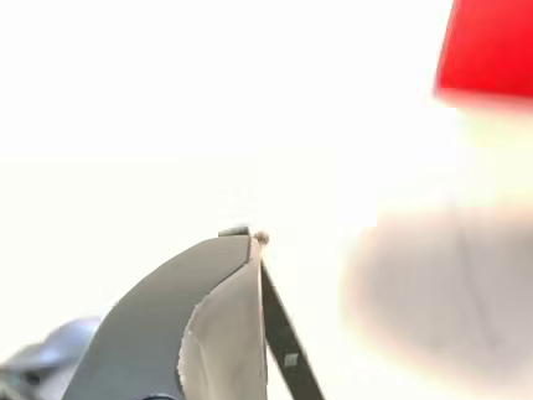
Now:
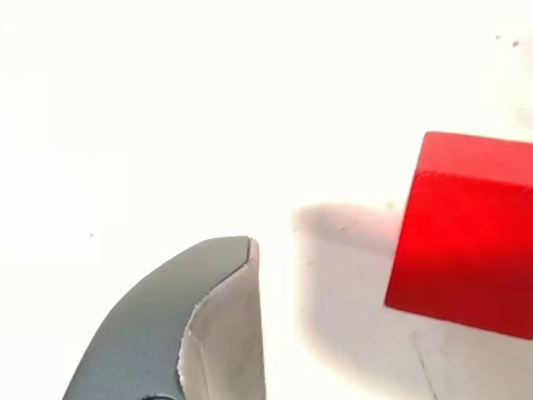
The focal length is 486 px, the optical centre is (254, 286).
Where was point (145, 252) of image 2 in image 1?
[189, 112]
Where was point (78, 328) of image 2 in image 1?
[111, 209]
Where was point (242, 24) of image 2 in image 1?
out of view
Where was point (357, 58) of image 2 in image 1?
out of view
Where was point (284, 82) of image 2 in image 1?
out of view
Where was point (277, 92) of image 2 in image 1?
out of view
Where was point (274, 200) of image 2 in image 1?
[319, 41]
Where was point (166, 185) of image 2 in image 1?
[216, 36]
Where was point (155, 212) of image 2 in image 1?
[202, 67]
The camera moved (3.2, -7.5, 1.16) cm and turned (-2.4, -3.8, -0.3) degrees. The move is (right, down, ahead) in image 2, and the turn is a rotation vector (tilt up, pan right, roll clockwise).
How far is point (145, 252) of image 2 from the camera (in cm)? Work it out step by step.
Same point in image 1: (189, 112)
Lens distortion: small
Corrected for the turn = (189, 112) rotated by (2.4, 3.8, 0.3) degrees = (222, 90)
Shift in y = 90 - 252 = -162 px
Pixels from centre = 90 - 286 = -196 px
Depth = (focal length * move down - pixels from centre * move ahead) / shift = (486 * (-7.5) - (-196) * 1.16) / (-162) = (-3645 - (-227.36)) / (-162) = -3417.64 / (-162) = 21.1 cm
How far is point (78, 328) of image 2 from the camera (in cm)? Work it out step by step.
Same point in image 1: (111, 209)
Lens distortion: small
Corrected for the turn = (111, 209) rotated by (2.4, 3.8, 0.3) degrees = (145, 189)
Shift in y = 189 - 328 = -139 px
Pixels from centre = 189 - 286 = -97 px
Depth = (focal length * move down - pixels from centre * move ahead) / shift = (486 * (-7.5) - (-97) * 1.16) / (-139) = (-3645 - (-112.52)) / (-139) = -3532.48 / (-139) = 25.4 cm
